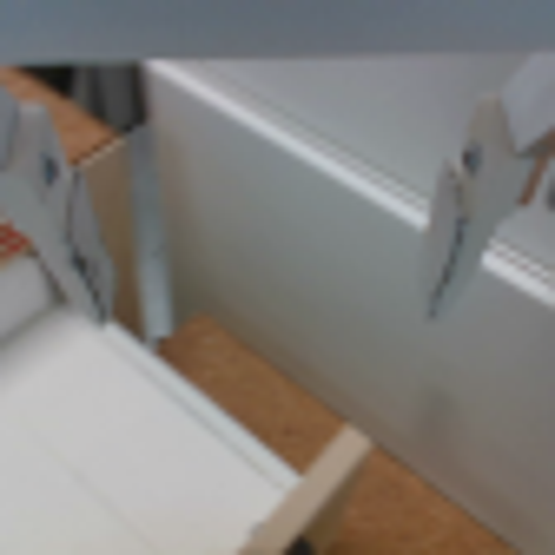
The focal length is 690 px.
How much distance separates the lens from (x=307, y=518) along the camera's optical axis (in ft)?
1.092

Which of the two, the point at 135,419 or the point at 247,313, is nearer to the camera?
the point at 135,419

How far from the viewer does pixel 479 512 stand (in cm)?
50.3

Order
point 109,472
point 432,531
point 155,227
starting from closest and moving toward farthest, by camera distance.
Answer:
point 109,472
point 432,531
point 155,227

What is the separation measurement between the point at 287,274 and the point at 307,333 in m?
0.055

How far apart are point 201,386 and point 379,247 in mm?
217

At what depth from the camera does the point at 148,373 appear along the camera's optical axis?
1.464 ft

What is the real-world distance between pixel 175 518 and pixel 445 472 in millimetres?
208

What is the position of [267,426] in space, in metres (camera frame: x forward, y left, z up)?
(0.534, 0.013, -0.114)

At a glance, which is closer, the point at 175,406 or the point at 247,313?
the point at 175,406

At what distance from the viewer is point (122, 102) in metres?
1.072

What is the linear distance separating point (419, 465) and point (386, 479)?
2.6 centimetres

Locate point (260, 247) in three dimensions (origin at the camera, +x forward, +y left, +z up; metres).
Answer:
(0.482, 0.016, 0.021)

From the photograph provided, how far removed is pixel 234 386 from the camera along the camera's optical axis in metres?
0.553

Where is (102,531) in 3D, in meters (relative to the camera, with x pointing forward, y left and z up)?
(0.384, 0.100, -0.139)

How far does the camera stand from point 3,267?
396 mm

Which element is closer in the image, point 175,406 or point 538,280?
point 538,280

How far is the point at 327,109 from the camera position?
1.267ft

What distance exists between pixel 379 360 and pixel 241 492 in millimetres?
132

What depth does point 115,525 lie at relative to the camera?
1.270 ft

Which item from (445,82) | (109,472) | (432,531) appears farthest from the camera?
(432,531)

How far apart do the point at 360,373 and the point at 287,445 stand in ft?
0.271

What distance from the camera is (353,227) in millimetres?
407
